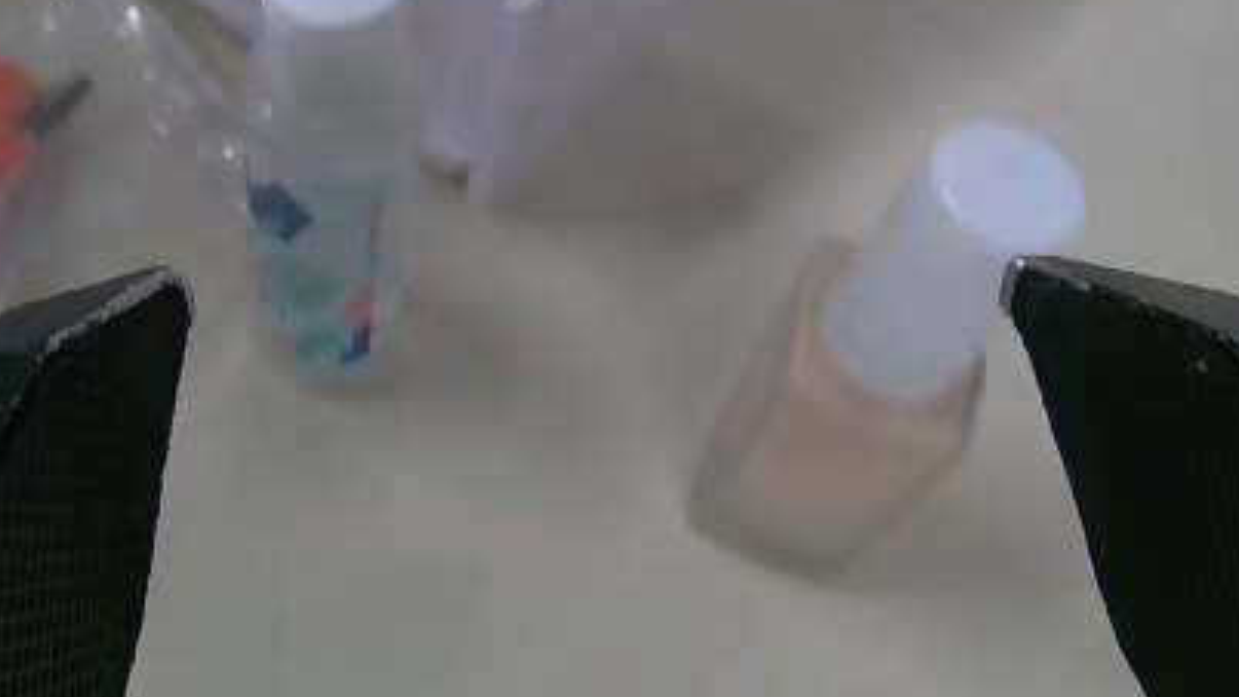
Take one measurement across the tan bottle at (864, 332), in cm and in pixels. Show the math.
Real size: about 3.3 cm
Edge pixels: (792, 294), (977, 393)
Size in the image = sqrt((977 - 792)^2 + (393 - 294)^2) = 210 px
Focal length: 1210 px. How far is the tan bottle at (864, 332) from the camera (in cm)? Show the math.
Depth = focal length * real size / size in the image = 1210 * 3.3 / 210 = 19.0 cm
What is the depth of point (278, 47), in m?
0.187
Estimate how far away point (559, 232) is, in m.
0.285
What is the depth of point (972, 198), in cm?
16.7
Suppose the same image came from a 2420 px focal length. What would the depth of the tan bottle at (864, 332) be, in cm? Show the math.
Depth = focal length * real size / size in the image = 2420 * 3.3 / 210 = 38.0 cm
